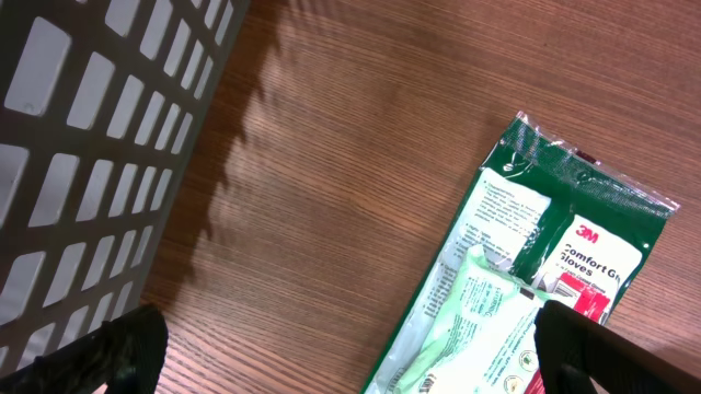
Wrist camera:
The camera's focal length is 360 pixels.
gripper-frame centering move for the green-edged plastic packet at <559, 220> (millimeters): 150 to the right, 54 down
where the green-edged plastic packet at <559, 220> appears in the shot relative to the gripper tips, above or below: above
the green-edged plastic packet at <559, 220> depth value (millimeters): 254
